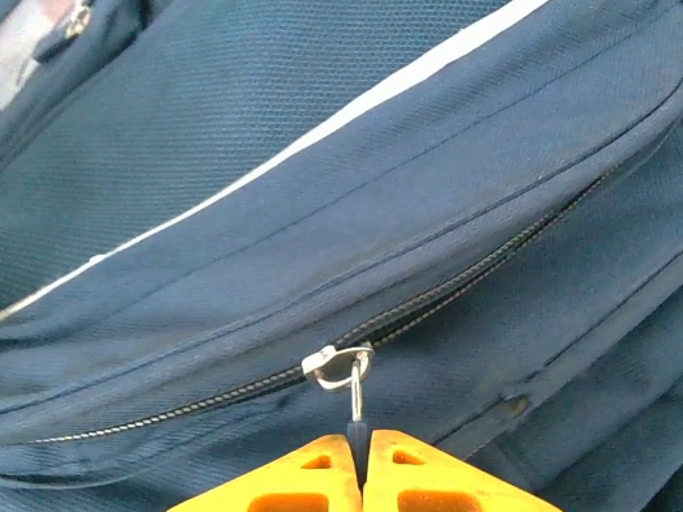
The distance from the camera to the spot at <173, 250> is 0.133 m.
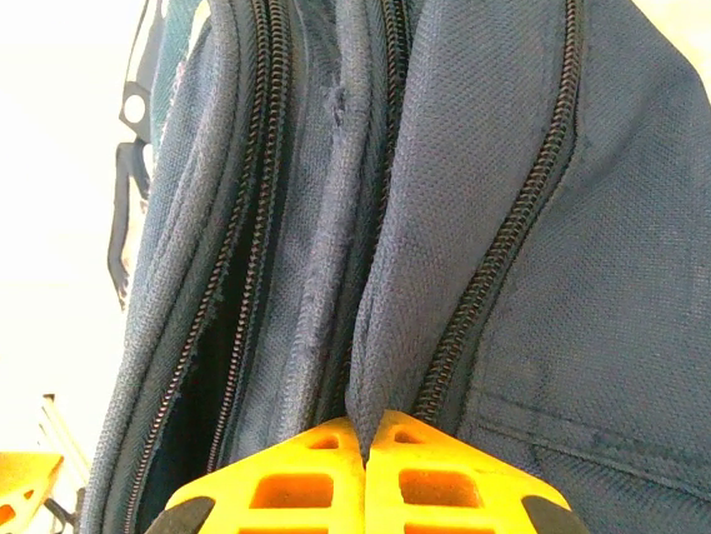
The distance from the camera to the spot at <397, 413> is 0.091 m.
